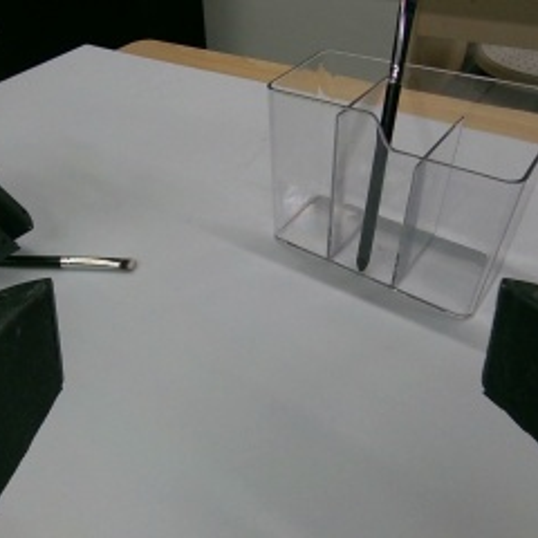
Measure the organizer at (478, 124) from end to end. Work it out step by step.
Real span ≈ 12.7 cm
Edge pixels: (269, 103), (521, 209)
Span in the image = √((521 - 269)² + (209 - 103)²) = 273 px
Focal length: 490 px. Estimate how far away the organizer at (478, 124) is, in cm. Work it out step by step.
Depth = focal length · real span / span in the image = 490 · 12.7 / 273 = 22.8 cm
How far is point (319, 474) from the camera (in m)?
0.20
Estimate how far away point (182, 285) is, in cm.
29.3
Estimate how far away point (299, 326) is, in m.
0.26
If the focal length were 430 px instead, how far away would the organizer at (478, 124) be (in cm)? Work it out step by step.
Depth = focal length · real span / span in the image = 430 · 12.7 / 273 = 20.0 cm
